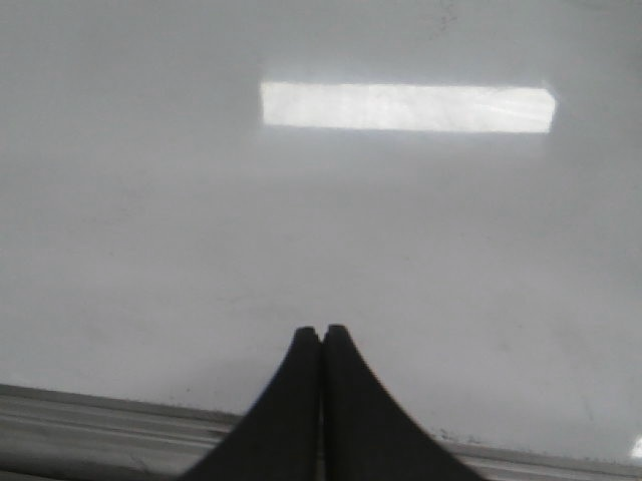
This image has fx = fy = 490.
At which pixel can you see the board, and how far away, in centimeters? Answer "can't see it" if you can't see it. (451, 252), 16.3 centimeters
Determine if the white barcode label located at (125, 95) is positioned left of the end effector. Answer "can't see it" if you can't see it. can't see it
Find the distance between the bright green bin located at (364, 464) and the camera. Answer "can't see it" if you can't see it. can't see it
